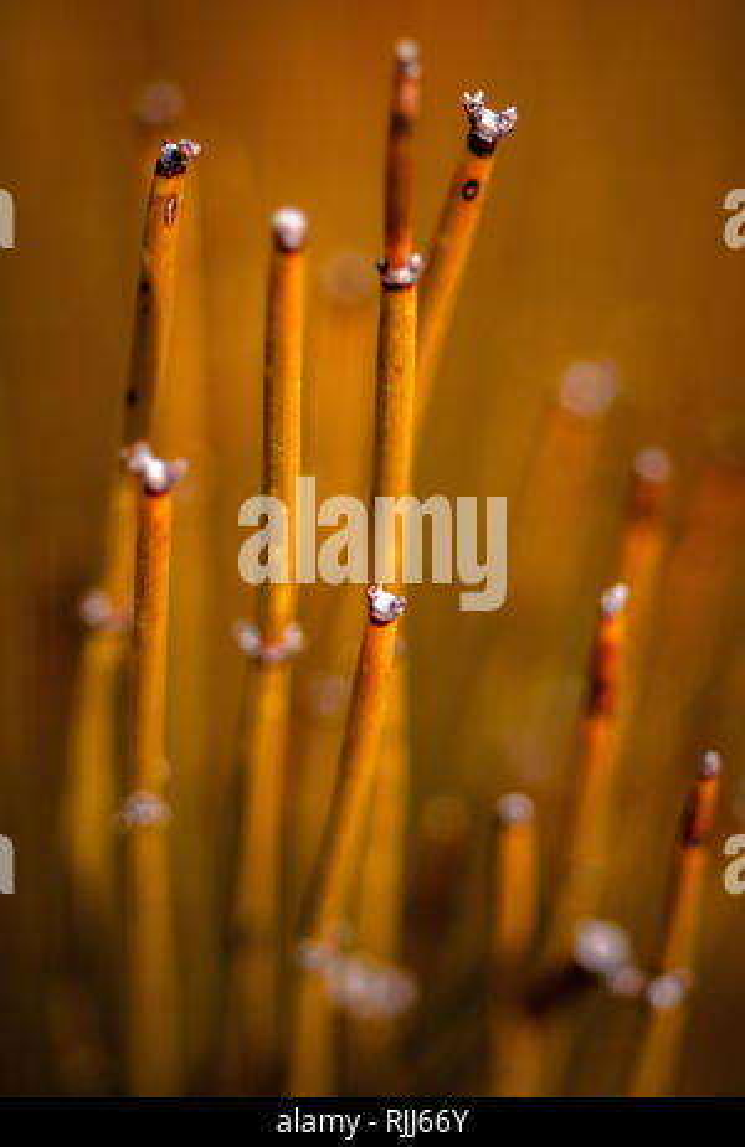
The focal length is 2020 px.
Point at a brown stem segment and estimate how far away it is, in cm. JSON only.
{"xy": [269, 679], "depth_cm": 21.1}
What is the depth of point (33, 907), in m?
0.270
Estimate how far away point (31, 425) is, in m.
0.305
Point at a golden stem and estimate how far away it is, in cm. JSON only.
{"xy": [150, 832], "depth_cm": 21.7}
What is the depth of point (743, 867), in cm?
25.1
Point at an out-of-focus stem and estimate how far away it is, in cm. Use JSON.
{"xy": [679, 942], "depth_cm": 21.3}
